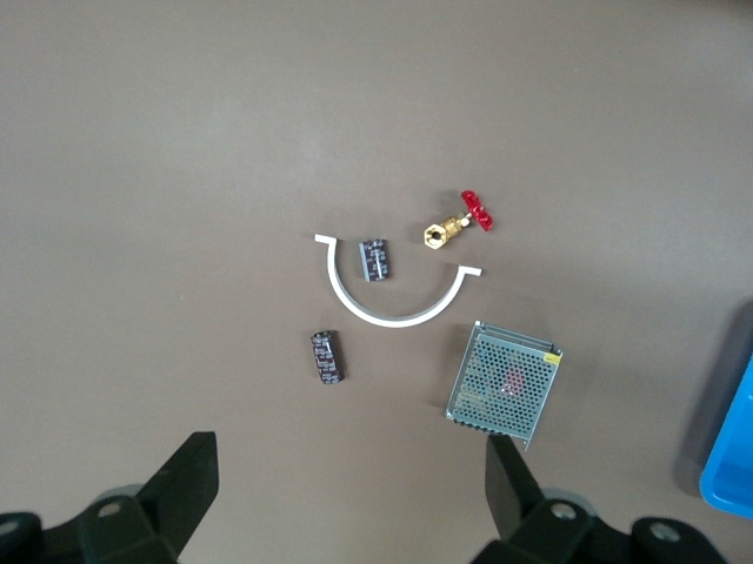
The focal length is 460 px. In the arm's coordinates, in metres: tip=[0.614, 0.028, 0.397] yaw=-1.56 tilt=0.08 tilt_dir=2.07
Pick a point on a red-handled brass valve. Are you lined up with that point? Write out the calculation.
Red-handled brass valve: pixel (440, 234)
Where the gripper would land: (395, 296)
Gap right in the image ≈ 0.054 m
Gap up in the image ≈ 0.075 m
Image right, in the arm's axes = (cos(yaw), sin(yaw)) = (cos(-1.56), sin(-1.56)) = (0.011, -1.000)
Image up, in the arm's axes = (-sin(yaw), cos(yaw)) = (1.000, 0.011)
Move = gap right × image right + gap up × image up = 0.054 × (0.011, -1.000) + 0.075 × (1.000, 0.011) = (0.076, -0.053) m
Target = tip + move = (0.614, 0.028) + (0.076, -0.053) = (0.690, -0.025) m
Length of the move = √(0.076² + (-0.053)²) = 0.093 m
Lined up (within 0.02 m)? 0.093 ≥ 0.02, so no
